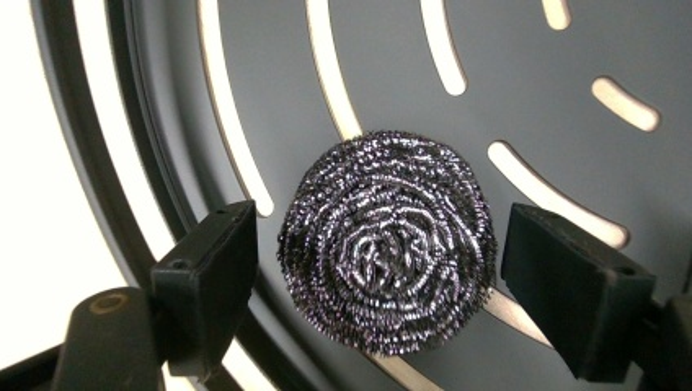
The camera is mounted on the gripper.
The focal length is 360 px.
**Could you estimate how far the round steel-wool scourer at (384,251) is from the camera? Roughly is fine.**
The depth of the round steel-wool scourer at (384,251) is 9 cm.

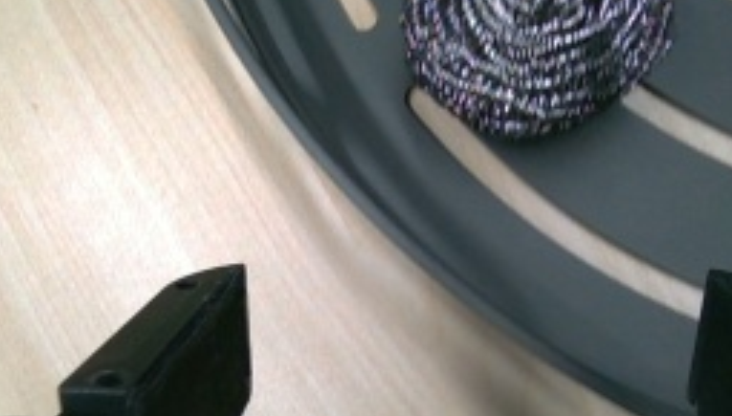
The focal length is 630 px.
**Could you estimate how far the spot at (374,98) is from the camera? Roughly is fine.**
The depth of the spot at (374,98) is 17 cm.

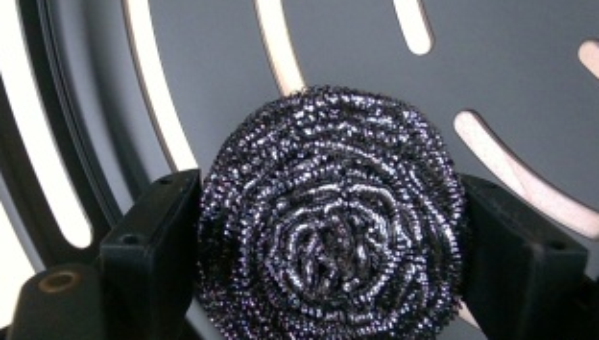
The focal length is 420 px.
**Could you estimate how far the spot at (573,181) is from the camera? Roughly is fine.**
The depth of the spot at (573,181) is 13 cm.

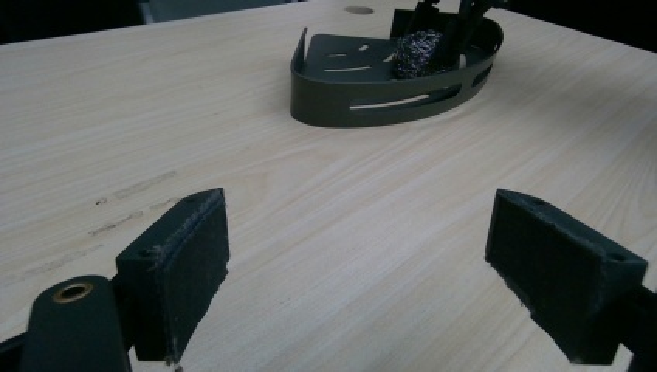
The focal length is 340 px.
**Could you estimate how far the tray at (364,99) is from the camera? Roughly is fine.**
The depth of the tray at (364,99) is 28 cm.

